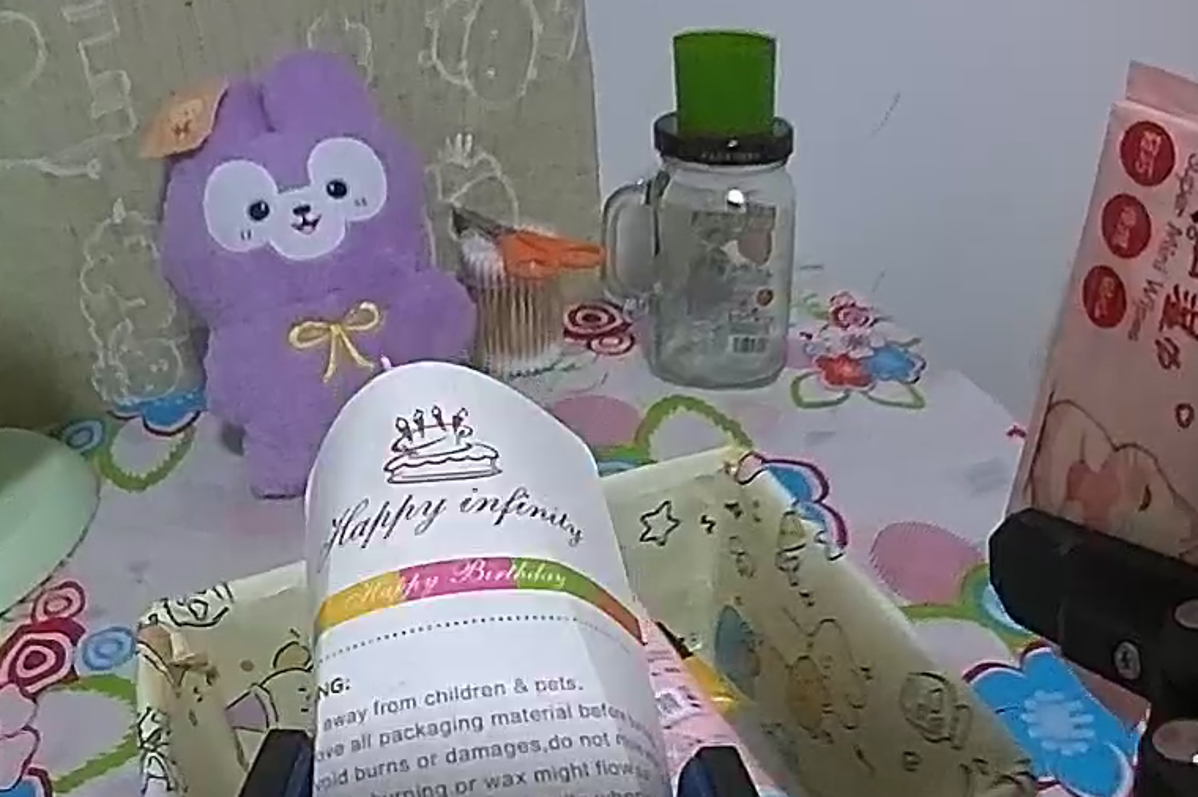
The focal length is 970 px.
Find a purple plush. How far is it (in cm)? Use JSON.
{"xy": [295, 246], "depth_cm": 44.3}
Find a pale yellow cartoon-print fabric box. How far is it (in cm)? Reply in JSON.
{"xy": [908, 778], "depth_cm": 23.7}
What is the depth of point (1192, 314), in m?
0.098
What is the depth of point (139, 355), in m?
0.560
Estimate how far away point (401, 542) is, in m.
0.120
